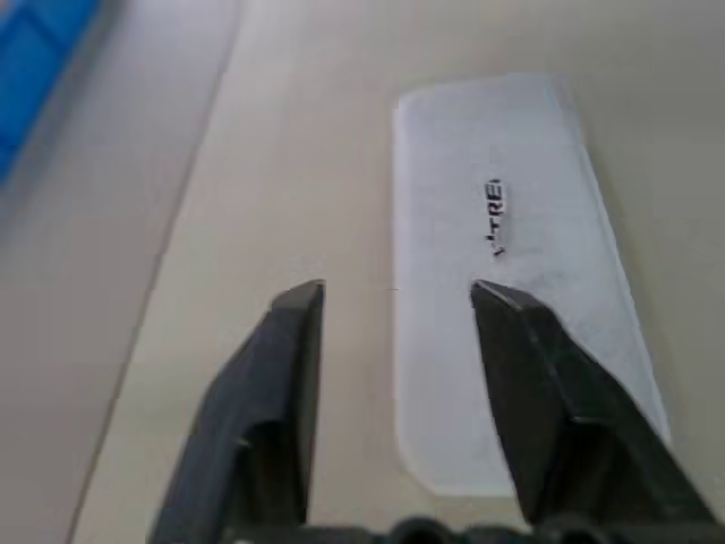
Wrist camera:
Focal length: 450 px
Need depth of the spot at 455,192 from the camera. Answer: 0.210 m
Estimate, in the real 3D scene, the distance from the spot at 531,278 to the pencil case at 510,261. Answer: 0.011 m
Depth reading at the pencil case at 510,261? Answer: 0.186 m
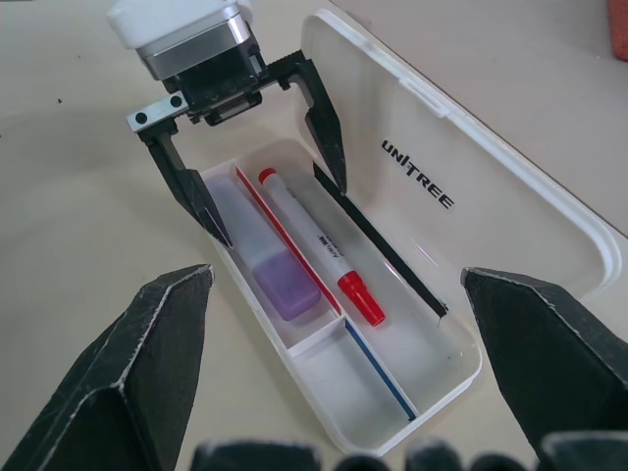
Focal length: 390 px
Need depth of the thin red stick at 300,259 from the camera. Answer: 0.232 m
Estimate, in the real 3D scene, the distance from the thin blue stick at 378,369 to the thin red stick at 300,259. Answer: 0.075 m
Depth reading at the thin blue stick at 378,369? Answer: 0.204 m
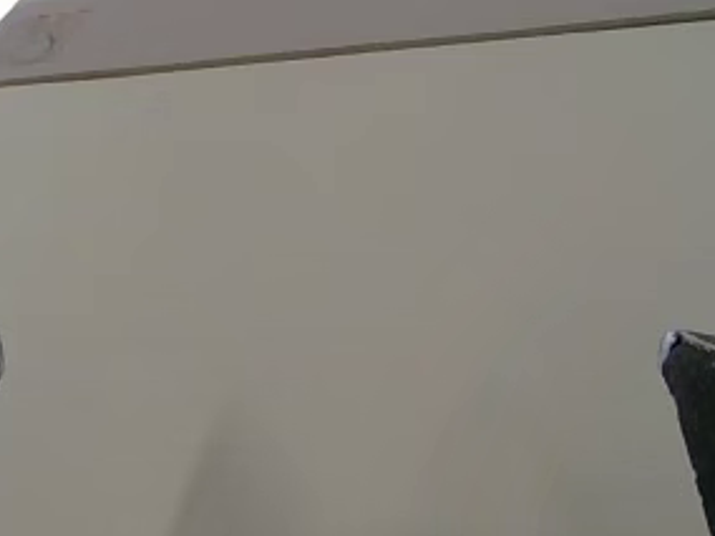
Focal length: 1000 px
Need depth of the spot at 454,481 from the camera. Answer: 0.143 m
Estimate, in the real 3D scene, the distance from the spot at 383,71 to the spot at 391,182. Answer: 0.044 m
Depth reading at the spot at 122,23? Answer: 0.297 m
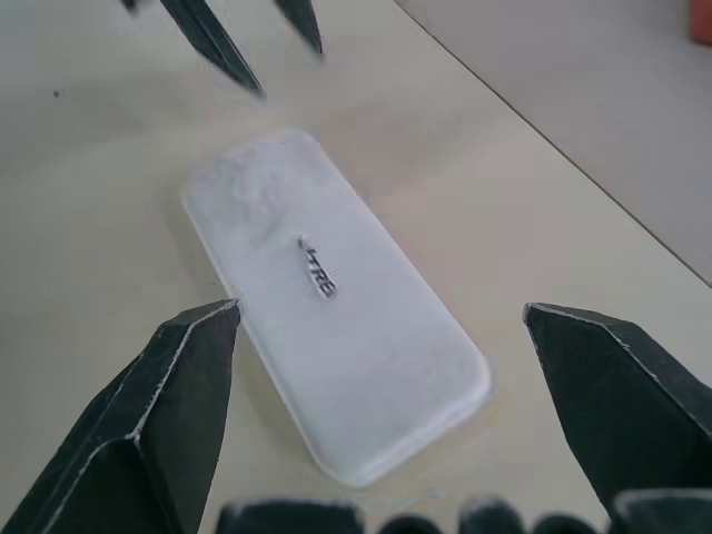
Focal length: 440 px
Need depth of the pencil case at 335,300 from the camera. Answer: 0.233 m
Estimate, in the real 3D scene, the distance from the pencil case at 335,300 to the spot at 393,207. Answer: 0.071 m
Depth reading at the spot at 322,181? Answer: 0.275 m
